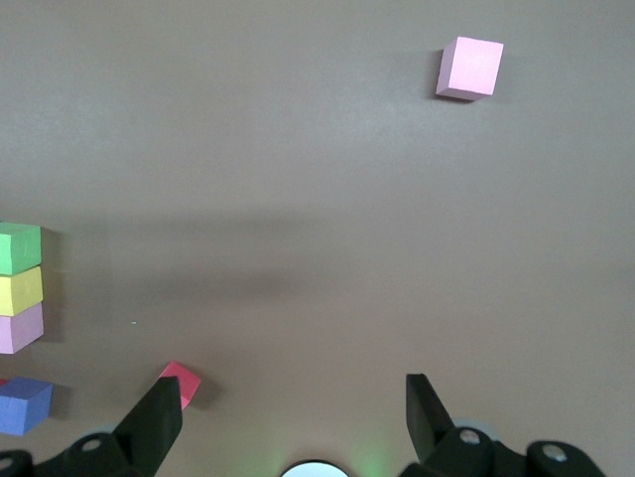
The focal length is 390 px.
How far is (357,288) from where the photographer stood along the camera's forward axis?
0.607m

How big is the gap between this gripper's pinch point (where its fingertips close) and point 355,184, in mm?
438

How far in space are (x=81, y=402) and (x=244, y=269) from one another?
380 mm

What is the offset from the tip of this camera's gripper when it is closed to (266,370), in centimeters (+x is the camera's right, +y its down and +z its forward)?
(-7.8, 15.7, 47.5)

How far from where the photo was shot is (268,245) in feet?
1.953

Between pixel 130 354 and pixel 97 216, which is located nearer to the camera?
pixel 97 216

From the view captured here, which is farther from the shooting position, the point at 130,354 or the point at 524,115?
the point at 130,354

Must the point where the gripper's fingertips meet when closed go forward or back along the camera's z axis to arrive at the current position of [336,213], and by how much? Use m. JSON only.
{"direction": "forward", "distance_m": 0.419}

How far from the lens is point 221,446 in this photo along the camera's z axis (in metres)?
0.672

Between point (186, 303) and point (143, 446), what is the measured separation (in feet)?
1.727

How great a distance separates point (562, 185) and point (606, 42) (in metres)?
0.199

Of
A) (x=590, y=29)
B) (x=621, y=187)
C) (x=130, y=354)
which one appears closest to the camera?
(x=590, y=29)

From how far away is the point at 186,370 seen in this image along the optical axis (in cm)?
63.9

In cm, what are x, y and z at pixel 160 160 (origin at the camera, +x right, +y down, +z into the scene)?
(-23.8, -11.9, 57.1)

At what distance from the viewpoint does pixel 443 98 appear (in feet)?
1.792

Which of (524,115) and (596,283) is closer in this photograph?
(524,115)

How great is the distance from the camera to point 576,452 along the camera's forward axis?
0.312 feet

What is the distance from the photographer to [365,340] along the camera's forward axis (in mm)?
625

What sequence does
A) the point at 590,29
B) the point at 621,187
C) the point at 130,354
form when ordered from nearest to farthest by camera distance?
the point at 590,29 → the point at 621,187 → the point at 130,354

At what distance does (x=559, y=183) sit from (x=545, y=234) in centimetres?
7.8

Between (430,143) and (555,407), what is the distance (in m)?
0.494

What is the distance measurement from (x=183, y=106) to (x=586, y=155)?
59.4 cm

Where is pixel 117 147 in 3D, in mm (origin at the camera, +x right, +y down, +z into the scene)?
(-302, -138, 568)

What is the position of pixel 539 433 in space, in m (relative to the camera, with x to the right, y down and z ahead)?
(0.378, 0.333, 0.655)

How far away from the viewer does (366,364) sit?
63.3 centimetres

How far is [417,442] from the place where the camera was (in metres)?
0.131

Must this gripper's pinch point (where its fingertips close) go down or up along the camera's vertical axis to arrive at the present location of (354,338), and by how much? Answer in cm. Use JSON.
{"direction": "down", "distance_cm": 10.0}
